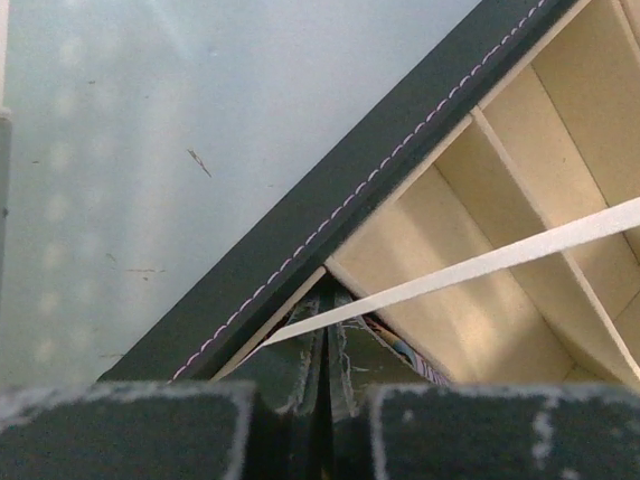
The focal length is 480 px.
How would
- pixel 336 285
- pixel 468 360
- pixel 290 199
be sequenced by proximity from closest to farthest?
pixel 336 285 < pixel 290 199 < pixel 468 360

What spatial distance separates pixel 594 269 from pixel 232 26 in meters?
0.195

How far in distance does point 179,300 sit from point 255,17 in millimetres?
93

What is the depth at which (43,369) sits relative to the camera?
15.0cm

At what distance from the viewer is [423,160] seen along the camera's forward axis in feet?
0.422

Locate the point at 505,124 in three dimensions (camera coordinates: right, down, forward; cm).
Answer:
(7.4, -4.6, 18.9)

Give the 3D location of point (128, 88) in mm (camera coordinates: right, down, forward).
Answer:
(-56, -44, 140)

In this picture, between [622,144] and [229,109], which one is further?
[622,144]

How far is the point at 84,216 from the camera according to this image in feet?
0.472

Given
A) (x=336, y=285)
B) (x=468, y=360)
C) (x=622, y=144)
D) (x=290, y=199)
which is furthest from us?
(x=468, y=360)

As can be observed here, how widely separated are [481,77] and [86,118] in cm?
11.2

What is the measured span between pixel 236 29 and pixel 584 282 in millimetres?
143

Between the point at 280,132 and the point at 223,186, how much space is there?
26 millimetres

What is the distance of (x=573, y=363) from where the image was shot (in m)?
0.238

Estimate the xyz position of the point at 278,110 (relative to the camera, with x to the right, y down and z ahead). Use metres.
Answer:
(-0.014, -0.042, 0.157)

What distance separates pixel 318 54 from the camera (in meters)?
0.157

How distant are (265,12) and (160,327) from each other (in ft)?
0.340

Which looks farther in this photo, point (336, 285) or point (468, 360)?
point (468, 360)

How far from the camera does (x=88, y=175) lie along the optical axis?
0.465ft

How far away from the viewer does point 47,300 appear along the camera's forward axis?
0.146 m

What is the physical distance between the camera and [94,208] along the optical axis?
14.4 centimetres

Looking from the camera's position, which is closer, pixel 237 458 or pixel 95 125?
pixel 237 458

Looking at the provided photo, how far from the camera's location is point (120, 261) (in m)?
0.151
